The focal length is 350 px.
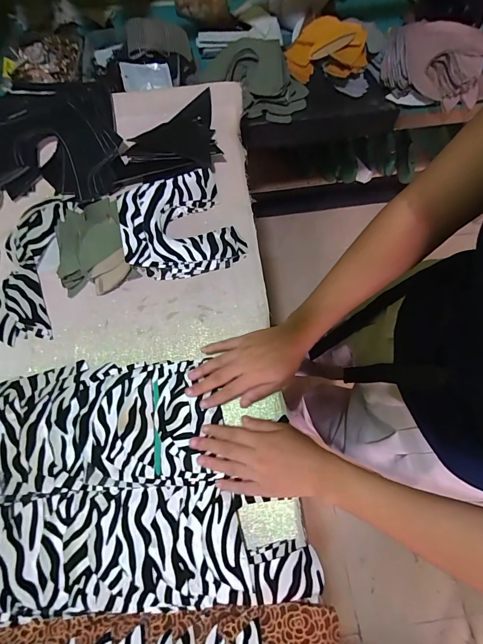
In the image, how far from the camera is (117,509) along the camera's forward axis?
1.379 ft

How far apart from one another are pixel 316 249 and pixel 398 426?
1052 millimetres

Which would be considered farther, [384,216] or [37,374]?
[37,374]

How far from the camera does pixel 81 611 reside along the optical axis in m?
0.392

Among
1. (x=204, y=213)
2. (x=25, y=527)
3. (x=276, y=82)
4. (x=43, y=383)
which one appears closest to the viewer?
(x=25, y=527)

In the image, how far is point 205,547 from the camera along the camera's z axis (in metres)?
0.402

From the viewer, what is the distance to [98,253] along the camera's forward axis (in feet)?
1.612

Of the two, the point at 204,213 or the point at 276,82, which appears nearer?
the point at 204,213

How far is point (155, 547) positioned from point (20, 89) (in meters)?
0.724

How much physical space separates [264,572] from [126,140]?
637 millimetres

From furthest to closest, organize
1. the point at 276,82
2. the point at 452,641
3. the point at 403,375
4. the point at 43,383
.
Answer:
1. the point at 452,641
2. the point at 276,82
3. the point at 43,383
4. the point at 403,375

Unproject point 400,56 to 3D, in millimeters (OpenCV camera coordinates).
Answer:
(339, -565, 746)

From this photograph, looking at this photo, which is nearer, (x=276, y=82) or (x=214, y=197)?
(x=214, y=197)

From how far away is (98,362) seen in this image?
1.580ft

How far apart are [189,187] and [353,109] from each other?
1.562 feet

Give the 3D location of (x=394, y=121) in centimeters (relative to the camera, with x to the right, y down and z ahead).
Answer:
(35.1, -46.2, 80.5)

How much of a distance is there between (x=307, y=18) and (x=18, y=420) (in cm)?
101.4

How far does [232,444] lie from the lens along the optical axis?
40.7 cm

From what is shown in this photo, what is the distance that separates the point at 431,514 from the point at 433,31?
964mm

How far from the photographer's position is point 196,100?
0.598 m

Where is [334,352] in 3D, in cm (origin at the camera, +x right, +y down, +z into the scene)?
(16.3, 5.3, 61.3)

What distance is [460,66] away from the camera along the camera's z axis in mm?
743

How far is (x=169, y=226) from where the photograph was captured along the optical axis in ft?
1.765
